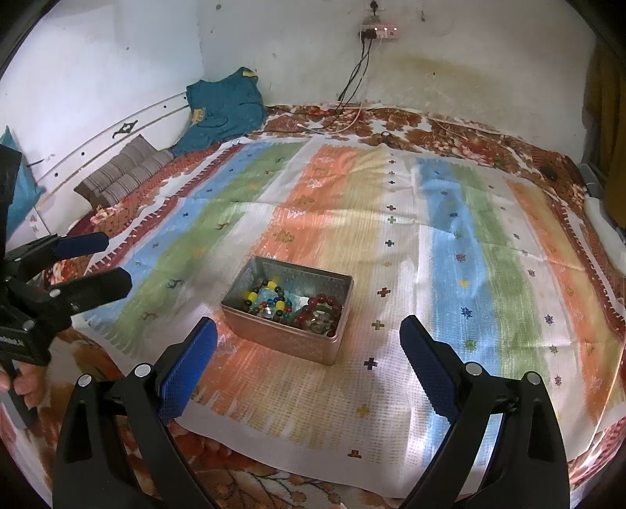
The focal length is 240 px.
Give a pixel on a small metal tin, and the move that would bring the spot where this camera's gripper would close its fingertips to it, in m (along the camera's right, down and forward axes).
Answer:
(290, 341), offset (-0.025, 0.057, 0.124)

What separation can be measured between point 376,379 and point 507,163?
94.1 centimetres

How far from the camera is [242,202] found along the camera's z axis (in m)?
0.52

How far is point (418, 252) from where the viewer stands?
1.265 feet

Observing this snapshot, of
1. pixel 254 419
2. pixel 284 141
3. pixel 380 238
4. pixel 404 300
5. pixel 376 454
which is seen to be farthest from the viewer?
pixel 284 141

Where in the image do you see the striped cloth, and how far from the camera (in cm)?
(470,254), 37.9 cm

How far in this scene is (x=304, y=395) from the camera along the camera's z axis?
0.773 feet

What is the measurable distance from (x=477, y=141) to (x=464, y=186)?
410 millimetres

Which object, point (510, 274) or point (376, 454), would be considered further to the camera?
point (510, 274)

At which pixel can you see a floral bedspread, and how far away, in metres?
[450,125], 0.785 metres

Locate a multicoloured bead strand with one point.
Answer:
(270,299)

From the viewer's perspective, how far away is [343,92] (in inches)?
36.54

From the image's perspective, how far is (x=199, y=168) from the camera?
0.71 meters

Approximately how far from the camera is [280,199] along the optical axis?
0.53m

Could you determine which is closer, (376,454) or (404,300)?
(376,454)

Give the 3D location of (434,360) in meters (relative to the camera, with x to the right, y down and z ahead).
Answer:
(0.046, 0.039, 0.076)

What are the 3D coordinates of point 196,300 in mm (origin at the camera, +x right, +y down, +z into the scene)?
(-177, 68, 333)

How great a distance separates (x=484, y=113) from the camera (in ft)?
2.38

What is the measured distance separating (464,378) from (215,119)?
1.15 m

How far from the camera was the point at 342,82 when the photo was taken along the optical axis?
891mm

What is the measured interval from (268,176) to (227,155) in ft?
0.88

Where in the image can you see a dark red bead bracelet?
(322, 305)
